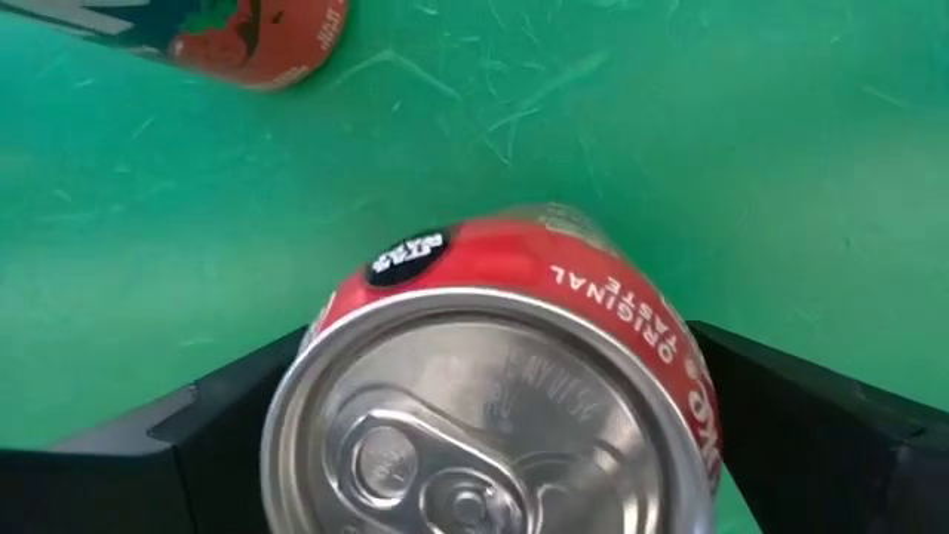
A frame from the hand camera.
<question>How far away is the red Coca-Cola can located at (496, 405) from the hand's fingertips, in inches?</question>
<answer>1.6in</answer>
